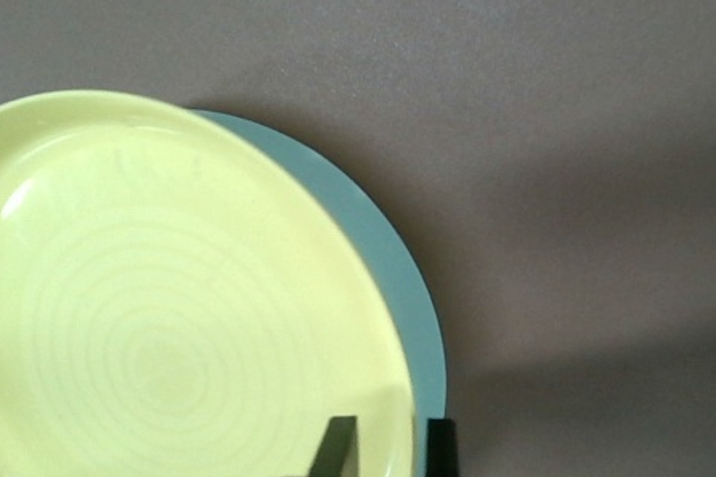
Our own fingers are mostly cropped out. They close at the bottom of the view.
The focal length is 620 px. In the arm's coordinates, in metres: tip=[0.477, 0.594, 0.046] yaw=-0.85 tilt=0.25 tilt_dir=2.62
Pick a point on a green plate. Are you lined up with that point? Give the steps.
Green plate: pixel (400, 310)
Spot straight below the gripper: (432, 389)
Error right in the picture: about -0.009 m
Error up in the picture: about 0.028 m
Picture right, in the arm's axes = (cos(yaw), sin(yaw)) = (cos(-0.85), sin(-0.85)) = (0.660, -0.751)
Picture up, in the arm's axes = (-sin(yaw), cos(yaw)) = (0.751, 0.660)
Move = error right * picture right + error up * picture up = -0.009 * (0.660, -0.751) + 0.028 * (0.751, 0.660) = (0.015, 0.025) m
Goal = tip + move = (0.477, 0.594) + (0.015, 0.025) = (0.492, 0.619) m
Length of the move = sqrt(0.015^2 + 0.025^2) = 0.029 m
Lined up (within 0.02 m)? 0.029 >= 0.02, so no
